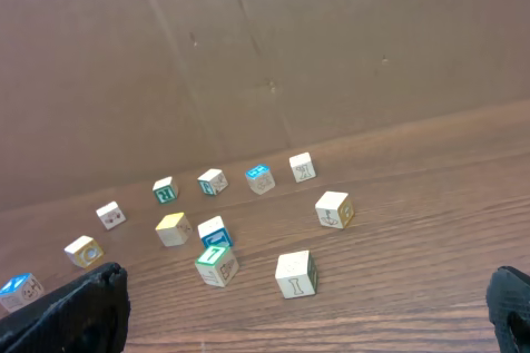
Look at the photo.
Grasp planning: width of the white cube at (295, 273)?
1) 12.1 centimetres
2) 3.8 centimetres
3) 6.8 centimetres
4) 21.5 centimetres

2

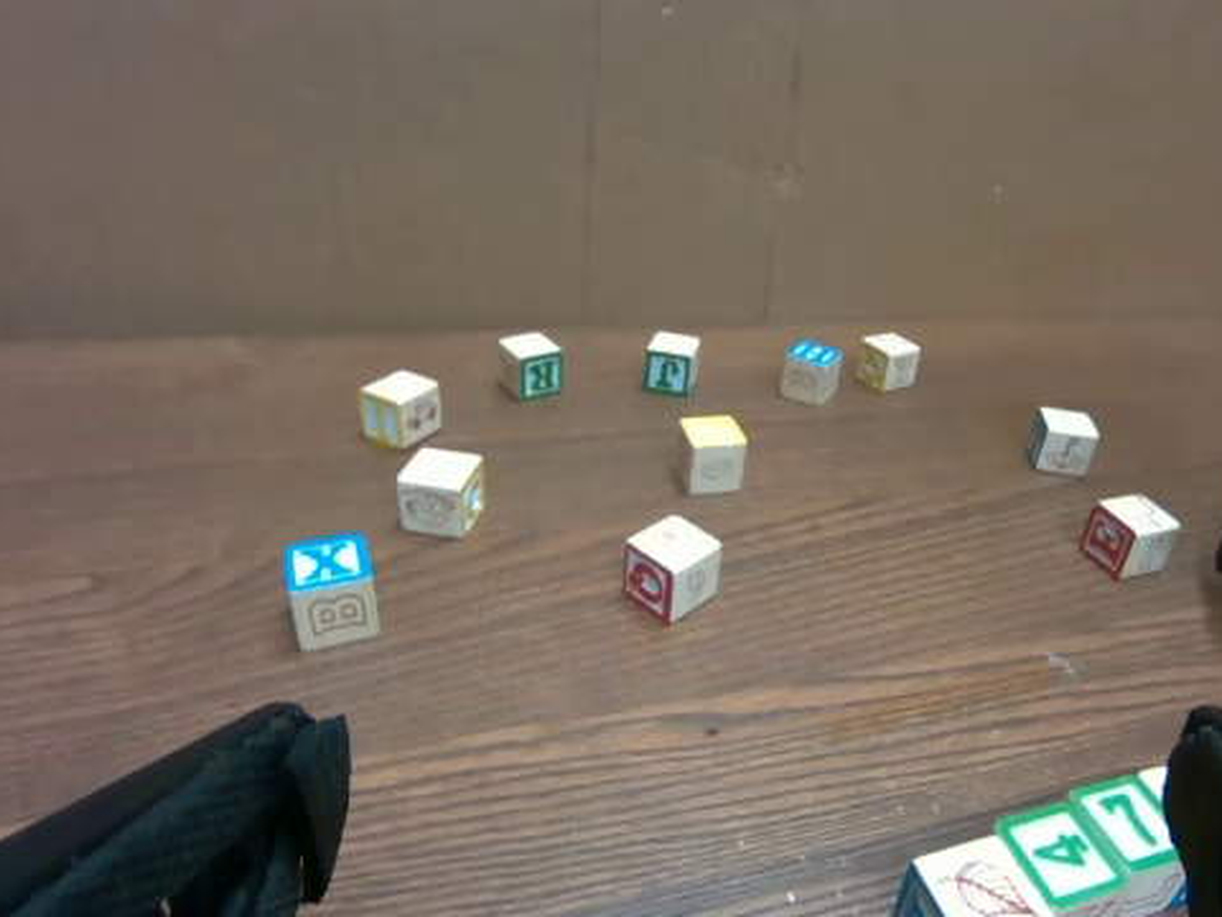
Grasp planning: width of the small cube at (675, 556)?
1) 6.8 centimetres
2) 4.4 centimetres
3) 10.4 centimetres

2

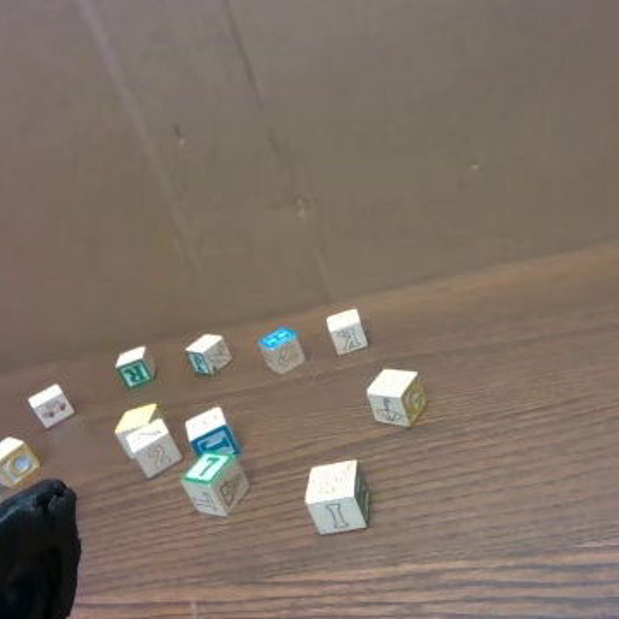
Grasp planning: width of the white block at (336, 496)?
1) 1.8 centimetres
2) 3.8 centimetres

2

